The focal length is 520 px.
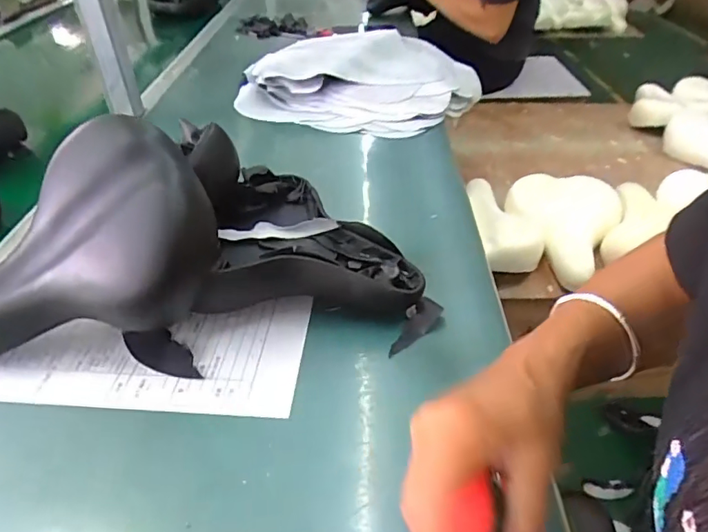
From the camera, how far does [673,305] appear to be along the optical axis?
1.087 ft

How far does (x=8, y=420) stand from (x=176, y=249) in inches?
7.14

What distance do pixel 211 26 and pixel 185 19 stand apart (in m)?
0.07

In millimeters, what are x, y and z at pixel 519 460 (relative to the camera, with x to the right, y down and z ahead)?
(77, 91, 243)

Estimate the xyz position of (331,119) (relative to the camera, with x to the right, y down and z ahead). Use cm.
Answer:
(-3.7, -23.9, 84.9)

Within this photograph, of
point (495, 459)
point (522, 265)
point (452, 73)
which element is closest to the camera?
point (495, 459)

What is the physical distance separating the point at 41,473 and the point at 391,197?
61.7cm

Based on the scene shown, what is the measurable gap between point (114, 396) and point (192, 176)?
0.614 ft

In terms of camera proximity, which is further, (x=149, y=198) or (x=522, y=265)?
(x=522, y=265)

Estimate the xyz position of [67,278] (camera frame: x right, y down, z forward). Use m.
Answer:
(-0.222, 0.009, 0.403)

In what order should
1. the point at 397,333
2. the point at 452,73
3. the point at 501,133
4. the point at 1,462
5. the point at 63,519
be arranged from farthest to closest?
the point at 501,133 > the point at 452,73 > the point at 397,333 > the point at 1,462 > the point at 63,519

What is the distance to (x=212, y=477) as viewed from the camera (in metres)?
0.36

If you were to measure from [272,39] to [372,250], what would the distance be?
1.01 m

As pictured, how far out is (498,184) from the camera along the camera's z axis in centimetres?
110.4

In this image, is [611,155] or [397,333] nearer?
[397,333]

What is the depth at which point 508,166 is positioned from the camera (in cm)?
119.8

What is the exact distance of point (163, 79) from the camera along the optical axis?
4.813 ft

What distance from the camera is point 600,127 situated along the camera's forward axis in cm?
131.0

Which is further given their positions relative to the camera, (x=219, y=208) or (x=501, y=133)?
(x=501, y=133)

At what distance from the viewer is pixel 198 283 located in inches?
16.88

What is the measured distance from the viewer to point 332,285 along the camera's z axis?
47.2 cm

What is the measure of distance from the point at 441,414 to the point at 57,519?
259 millimetres

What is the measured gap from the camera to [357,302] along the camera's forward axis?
0.48 meters
